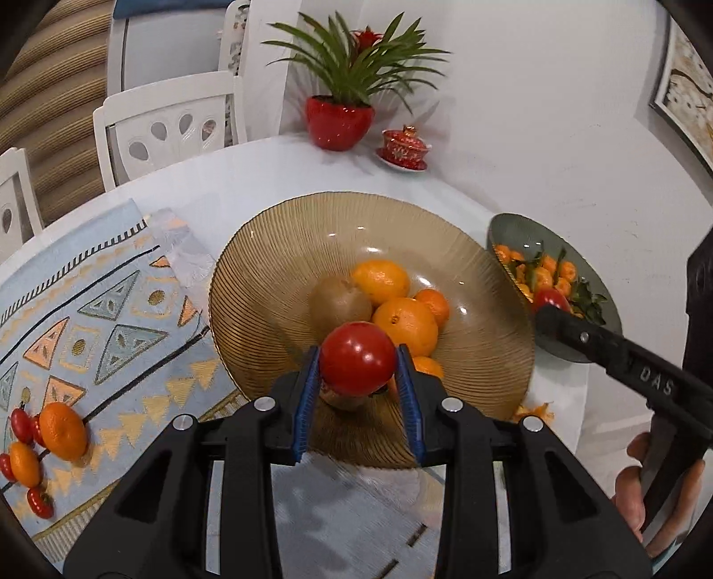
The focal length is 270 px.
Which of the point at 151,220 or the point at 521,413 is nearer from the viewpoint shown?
the point at 521,413

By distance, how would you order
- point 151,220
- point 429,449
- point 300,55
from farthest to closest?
point 300,55 → point 151,220 → point 429,449

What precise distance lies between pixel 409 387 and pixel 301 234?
21.4 centimetres

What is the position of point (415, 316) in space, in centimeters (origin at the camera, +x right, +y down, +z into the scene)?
(4.7, 2.5, 21.3)

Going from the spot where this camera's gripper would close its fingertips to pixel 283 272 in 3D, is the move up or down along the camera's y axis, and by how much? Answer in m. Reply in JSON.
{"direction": "up", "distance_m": 0.047}

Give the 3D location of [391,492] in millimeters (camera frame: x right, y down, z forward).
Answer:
(25, 144, 151)

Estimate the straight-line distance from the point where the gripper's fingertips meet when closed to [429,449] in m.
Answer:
0.073

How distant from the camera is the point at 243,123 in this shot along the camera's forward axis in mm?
551

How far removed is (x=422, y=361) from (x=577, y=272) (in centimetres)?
37.7

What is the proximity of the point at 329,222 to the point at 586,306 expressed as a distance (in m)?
0.377

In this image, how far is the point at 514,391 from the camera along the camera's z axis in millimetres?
173

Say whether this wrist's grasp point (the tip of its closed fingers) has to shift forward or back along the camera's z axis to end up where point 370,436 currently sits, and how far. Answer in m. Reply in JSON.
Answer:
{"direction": "forward", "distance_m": 0.042}

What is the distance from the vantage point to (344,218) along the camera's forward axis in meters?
0.292

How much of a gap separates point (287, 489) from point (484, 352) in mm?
204

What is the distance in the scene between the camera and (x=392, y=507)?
0.143m

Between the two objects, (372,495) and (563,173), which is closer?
(372,495)

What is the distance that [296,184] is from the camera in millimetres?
424

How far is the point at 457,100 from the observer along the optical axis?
1.519ft

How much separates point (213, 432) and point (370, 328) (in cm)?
7.2

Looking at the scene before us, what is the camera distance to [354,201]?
0.959ft

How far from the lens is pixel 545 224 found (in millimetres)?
474

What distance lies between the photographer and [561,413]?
234 millimetres

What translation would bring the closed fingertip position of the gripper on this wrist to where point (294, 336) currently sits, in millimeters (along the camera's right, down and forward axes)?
(-53, 9, 100)

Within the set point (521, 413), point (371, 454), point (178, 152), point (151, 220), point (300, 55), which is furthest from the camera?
point (178, 152)

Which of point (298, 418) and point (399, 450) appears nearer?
point (298, 418)

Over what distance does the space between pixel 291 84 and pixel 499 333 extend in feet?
2.117

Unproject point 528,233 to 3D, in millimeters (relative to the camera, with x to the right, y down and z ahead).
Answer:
(285, -86, 386)
